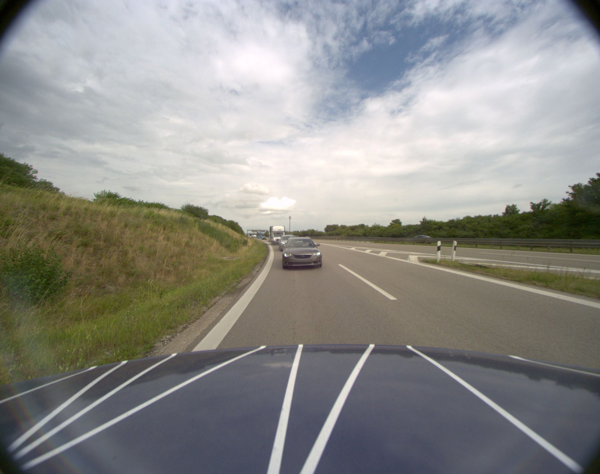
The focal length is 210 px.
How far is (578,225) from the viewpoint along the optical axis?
28352 millimetres

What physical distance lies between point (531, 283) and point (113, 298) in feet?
40.2

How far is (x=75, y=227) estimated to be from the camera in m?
8.22

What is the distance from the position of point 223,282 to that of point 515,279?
9609 mm

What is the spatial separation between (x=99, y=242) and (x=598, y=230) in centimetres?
4643

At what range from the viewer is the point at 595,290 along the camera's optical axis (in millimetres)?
5080

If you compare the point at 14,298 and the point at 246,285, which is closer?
the point at 14,298

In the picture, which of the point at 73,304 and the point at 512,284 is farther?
the point at 512,284

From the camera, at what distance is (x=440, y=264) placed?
9.63 meters

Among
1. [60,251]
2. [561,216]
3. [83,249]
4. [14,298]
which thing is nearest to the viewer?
[14,298]

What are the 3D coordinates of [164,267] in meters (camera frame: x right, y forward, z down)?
(-6.44, 9.92, 1.34)

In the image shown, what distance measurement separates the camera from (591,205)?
25.0 m

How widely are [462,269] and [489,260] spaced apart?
16.5 feet

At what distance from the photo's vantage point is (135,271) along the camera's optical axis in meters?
8.26

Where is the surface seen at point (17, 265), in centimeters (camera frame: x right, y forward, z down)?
(-634, 470, 57)

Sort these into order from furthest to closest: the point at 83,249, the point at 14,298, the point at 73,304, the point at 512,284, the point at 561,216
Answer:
the point at 561,216 > the point at 83,249 > the point at 512,284 > the point at 73,304 > the point at 14,298

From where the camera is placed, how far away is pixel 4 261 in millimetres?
5090

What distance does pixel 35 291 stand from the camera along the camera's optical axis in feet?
15.0

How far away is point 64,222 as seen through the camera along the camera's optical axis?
8.14 m

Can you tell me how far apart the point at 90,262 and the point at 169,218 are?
12.5 metres

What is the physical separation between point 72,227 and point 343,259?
13003mm

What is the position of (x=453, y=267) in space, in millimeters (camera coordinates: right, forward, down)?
(6385, 8829, 1185)

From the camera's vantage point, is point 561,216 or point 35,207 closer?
point 35,207
